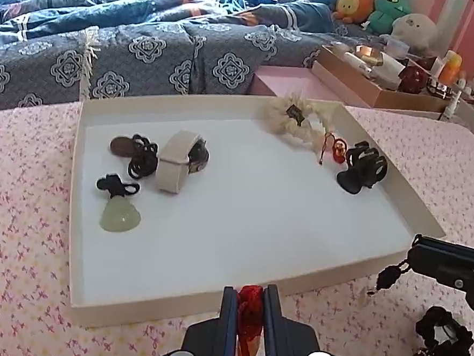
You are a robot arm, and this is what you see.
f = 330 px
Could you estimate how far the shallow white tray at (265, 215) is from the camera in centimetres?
30.0
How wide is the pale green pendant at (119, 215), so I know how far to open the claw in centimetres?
3.1
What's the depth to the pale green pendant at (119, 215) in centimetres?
25.3
